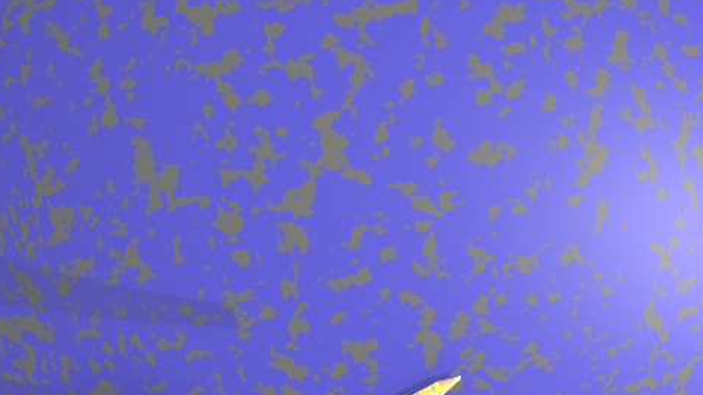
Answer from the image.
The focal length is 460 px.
range to point (361, 54): 19.1 cm
range to point (497, 320): 20.2 cm
range to point (479, 11): 18.7 cm
